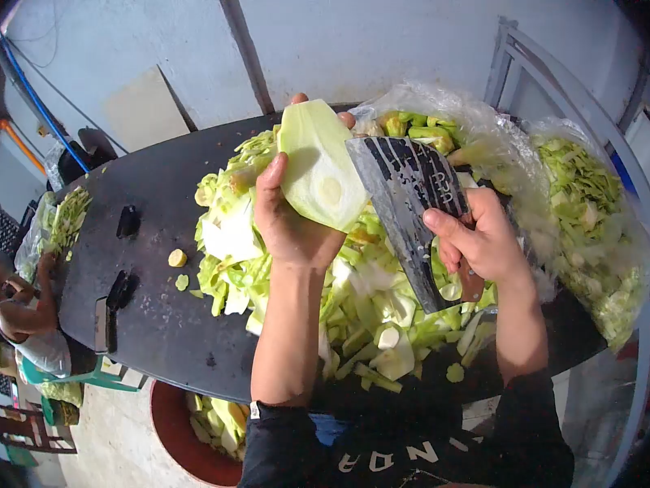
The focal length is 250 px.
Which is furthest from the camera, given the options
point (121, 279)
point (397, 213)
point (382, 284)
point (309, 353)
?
point (121, 279)

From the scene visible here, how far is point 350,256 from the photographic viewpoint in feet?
1.239

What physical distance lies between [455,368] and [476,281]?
0.625ft

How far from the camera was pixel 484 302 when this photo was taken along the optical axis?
357 mm

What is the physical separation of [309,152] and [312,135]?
0.015 m

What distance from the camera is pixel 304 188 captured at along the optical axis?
0.206 metres

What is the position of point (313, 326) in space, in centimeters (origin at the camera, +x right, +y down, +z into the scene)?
(-1.3, 9.5, 27.9)

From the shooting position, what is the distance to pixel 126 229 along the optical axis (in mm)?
555

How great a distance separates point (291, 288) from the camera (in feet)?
0.801

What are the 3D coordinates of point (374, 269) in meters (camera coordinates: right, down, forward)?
(0.076, 0.039, 0.376)

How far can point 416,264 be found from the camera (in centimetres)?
25.2

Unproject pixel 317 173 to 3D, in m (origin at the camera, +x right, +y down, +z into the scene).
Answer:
(-0.006, -0.059, 0.204)

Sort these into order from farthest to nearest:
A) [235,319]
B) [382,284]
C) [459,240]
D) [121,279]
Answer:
1. [121,279]
2. [235,319]
3. [382,284]
4. [459,240]

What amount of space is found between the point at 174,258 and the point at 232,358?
25.4 centimetres

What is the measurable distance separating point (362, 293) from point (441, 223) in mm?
207

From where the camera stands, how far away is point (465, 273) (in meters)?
0.234

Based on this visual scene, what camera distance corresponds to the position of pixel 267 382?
0.882ft

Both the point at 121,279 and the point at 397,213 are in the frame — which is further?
the point at 121,279

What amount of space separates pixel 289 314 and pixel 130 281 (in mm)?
513

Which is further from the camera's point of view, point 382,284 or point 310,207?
point 382,284

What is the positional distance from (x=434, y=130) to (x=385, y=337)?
0.450 m

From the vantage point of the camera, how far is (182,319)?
439mm
